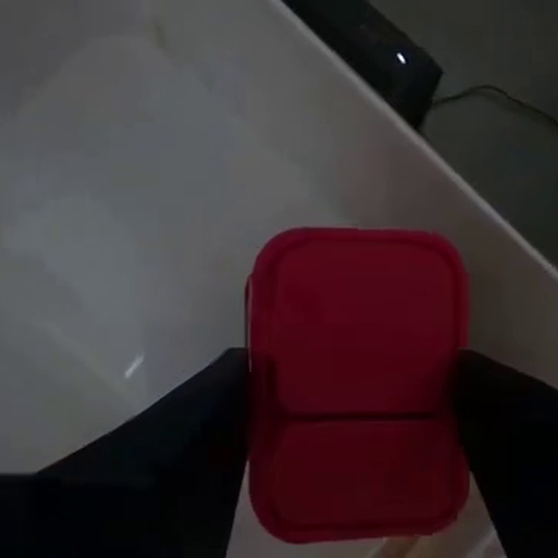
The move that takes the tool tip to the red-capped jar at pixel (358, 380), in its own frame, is 0.001 meters to the left, 0.001 meters down and 0.004 meters back.
